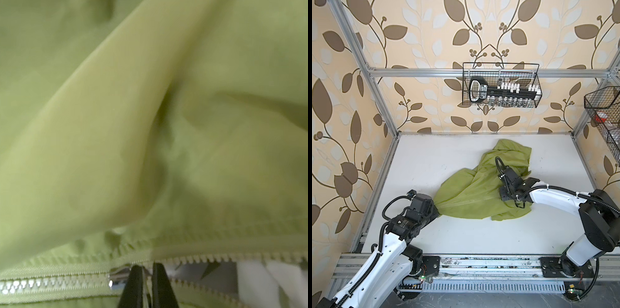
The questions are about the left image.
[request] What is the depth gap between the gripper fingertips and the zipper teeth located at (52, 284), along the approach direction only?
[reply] 0.5cm.
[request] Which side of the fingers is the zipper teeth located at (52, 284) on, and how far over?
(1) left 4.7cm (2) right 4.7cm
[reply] 1
